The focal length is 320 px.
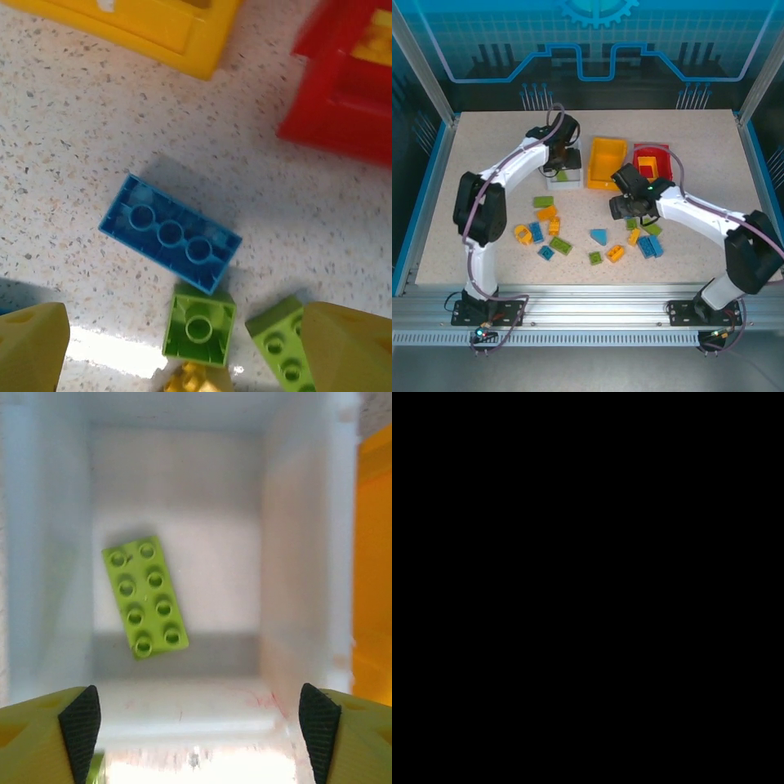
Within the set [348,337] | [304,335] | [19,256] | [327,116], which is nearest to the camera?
[348,337]

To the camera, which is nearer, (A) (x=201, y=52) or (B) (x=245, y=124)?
(A) (x=201, y=52)

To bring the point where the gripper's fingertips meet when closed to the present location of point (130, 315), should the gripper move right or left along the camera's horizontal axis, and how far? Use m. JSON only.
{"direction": "left", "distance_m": 0.033}

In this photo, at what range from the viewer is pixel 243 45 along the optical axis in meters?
0.179

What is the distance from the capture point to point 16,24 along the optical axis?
0.173 metres

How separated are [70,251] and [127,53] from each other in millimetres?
115

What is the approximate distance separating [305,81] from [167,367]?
162 millimetres

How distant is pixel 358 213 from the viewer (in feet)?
0.598

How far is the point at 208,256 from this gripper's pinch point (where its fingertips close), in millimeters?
65

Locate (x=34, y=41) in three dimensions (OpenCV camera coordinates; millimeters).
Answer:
(-90, -86, 173)

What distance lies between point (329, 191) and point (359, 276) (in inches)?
2.00

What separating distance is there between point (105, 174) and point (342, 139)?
0.394ft

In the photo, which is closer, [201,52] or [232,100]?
[201,52]

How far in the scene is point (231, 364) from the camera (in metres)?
0.179

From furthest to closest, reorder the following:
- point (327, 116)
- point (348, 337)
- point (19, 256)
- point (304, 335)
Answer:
1. point (19, 256)
2. point (327, 116)
3. point (304, 335)
4. point (348, 337)

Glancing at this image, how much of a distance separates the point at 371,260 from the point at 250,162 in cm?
8.8

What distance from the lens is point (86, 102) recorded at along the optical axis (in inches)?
6.88

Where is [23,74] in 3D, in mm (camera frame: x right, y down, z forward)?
(-96, -68, 173)

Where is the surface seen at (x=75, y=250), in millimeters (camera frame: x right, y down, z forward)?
(-67, 30, 175)

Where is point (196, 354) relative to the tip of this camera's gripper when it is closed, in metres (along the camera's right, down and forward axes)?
(0.004, 0.042, 0.064)

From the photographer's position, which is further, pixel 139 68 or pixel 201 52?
pixel 139 68

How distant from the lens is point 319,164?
181mm

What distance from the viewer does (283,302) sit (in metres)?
0.177

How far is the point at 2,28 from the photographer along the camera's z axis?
172 mm

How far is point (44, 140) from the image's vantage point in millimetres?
174

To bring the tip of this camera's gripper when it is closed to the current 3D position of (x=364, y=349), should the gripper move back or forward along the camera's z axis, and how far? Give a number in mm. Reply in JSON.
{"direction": "back", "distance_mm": 28}

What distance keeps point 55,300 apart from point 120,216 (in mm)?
66
